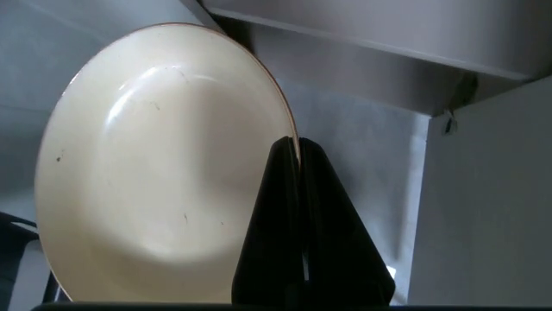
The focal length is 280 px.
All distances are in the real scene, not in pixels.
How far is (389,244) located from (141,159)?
678mm

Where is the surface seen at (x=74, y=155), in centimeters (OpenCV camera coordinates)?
(-12.3, 0.0, 17.3)

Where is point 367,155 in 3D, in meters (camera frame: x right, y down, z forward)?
(0.228, -0.001, 0.699)

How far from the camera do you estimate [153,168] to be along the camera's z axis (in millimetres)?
181

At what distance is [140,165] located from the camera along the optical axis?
0.595ft

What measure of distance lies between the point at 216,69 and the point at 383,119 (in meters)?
0.582

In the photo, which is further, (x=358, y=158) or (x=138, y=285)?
(x=358, y=158)

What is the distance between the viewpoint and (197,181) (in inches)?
7.04

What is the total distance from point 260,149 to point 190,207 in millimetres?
60

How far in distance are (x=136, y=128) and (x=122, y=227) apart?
0.207 feet

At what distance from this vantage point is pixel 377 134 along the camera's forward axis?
2.235ft

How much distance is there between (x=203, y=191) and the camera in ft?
0.585

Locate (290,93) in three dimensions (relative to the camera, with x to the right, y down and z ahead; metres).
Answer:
(0.039, -0.158, 0.726)

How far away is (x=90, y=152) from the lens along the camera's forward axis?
0.587ft

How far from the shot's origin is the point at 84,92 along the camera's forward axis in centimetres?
16.9

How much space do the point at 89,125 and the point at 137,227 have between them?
7.1cm

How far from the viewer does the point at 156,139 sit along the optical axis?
180mm

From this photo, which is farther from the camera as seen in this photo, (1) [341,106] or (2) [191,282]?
(1) [341,106]

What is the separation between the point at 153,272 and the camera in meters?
0.170

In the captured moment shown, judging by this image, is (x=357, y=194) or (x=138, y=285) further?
(x=357, y=194)

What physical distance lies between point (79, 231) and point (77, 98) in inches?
3.13
